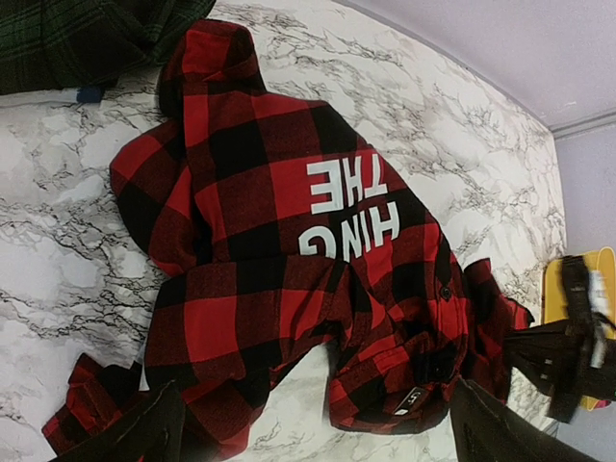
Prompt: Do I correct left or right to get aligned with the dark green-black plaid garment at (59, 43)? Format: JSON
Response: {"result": "left"}

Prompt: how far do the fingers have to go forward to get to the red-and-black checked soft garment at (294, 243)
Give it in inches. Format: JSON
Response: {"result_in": 5.4}

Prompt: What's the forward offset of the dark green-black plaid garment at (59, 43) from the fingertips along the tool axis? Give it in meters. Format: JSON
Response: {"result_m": 0.130}

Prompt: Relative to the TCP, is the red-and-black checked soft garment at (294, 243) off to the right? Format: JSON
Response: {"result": false}

